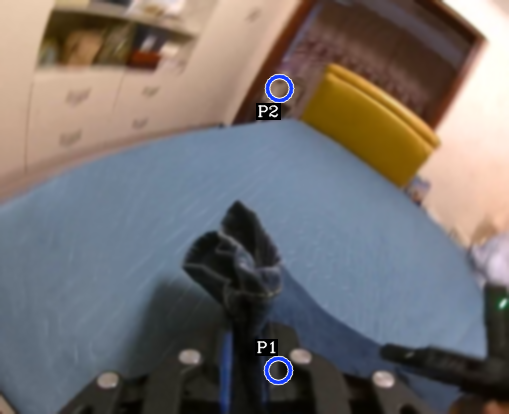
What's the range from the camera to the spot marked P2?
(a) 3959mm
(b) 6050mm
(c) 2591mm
(c) 2591mm

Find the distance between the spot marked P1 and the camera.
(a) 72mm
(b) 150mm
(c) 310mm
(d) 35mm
(a) 72mm

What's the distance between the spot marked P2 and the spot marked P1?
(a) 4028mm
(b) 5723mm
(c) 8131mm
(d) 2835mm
(d) 2835mm

